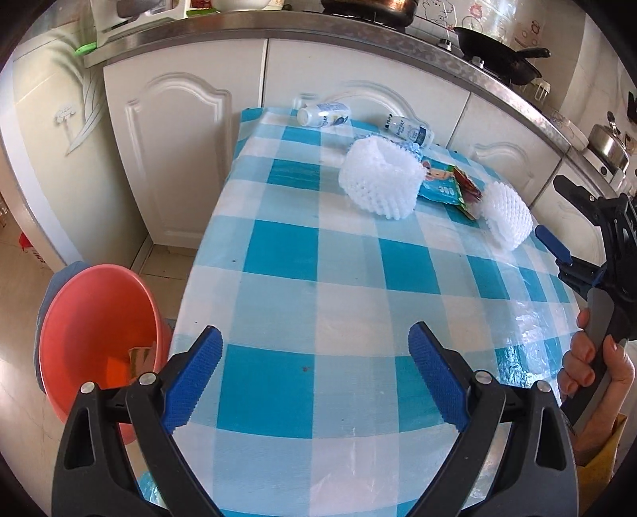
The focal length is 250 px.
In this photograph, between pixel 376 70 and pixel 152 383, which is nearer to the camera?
pixel 152 383

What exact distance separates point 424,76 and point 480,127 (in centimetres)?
18.5

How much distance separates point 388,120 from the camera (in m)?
0.395

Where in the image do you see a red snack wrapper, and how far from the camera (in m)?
(468,187), 0.292 m

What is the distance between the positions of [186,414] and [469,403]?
0.325 ft

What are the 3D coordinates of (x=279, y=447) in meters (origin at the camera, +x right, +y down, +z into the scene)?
(-0.021, 0.108, 0.109)

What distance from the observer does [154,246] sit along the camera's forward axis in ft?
2.763

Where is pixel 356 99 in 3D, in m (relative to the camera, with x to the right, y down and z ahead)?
(0.081, -0.309, 0.393)

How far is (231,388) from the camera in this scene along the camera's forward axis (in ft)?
0.412

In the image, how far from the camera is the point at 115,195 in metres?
0.559

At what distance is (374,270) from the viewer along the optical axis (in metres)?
0.200

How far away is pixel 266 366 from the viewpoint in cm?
13.9

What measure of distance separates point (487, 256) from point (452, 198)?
8.7cm

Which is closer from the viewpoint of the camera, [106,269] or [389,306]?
[389,306]

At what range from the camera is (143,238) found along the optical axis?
77.1 centimetres

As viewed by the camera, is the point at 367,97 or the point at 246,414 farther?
the point at 367,97

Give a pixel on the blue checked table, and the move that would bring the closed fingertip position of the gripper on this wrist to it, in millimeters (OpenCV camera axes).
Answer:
(318, 278), offset (3, -20, 55)

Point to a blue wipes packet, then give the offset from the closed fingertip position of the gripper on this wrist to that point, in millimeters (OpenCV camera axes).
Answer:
(439, 187), offset (165, -129, 152)

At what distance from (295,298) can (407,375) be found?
3.89 inches

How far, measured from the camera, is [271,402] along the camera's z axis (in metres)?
0.125

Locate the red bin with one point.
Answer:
[96,318]
